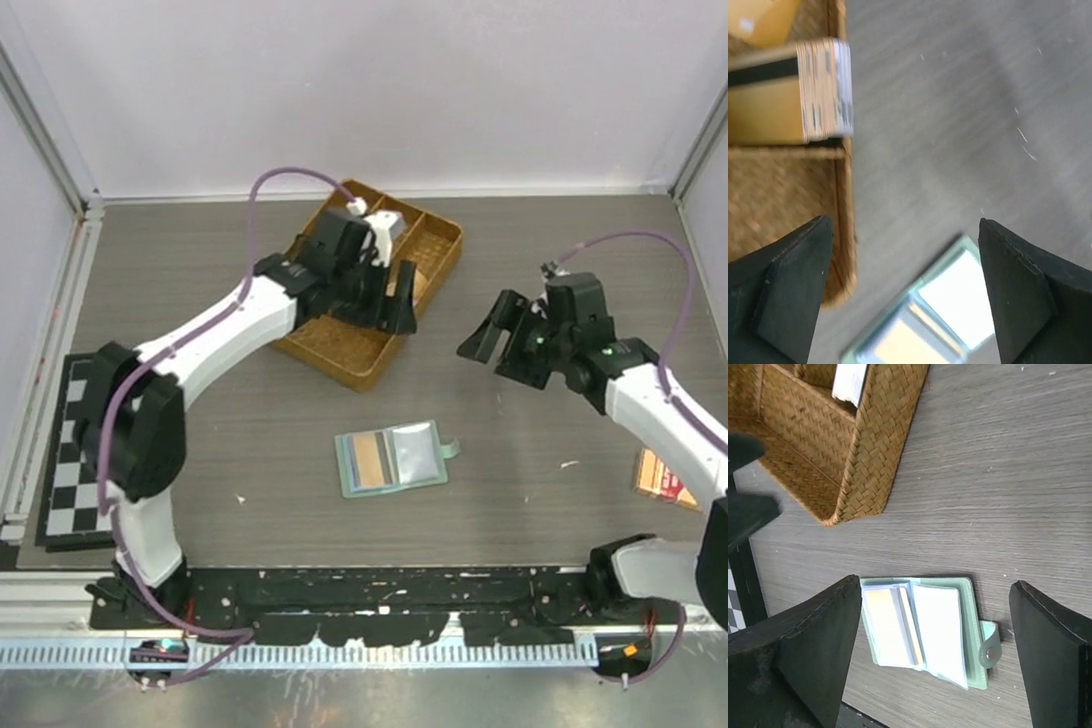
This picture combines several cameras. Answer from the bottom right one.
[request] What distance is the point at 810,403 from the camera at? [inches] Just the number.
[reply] 14.9
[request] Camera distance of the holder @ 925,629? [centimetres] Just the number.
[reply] 32.1
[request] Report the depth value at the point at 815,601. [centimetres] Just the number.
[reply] 11.3
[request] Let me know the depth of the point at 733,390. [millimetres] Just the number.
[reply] 420
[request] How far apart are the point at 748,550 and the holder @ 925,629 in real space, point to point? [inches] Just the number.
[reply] 14.9
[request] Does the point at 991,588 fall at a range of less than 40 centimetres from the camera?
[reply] yes
